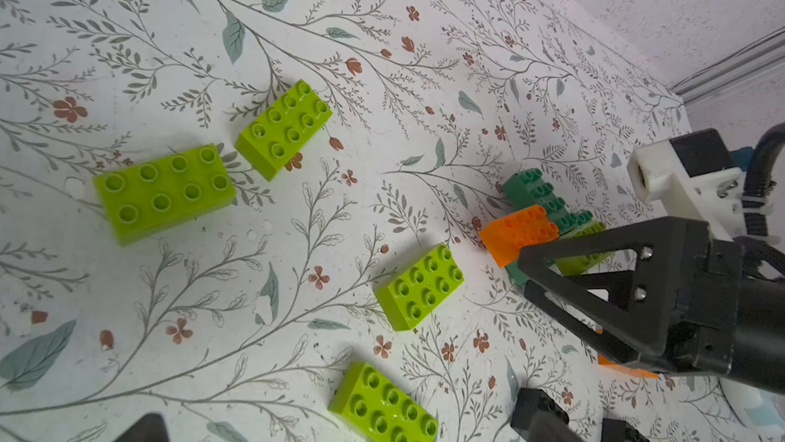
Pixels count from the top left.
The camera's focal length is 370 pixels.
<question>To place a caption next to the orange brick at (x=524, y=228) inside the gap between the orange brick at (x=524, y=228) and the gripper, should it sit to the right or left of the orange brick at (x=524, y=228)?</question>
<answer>left</answer>
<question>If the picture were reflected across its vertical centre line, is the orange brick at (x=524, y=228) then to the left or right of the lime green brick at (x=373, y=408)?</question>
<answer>left</answer>
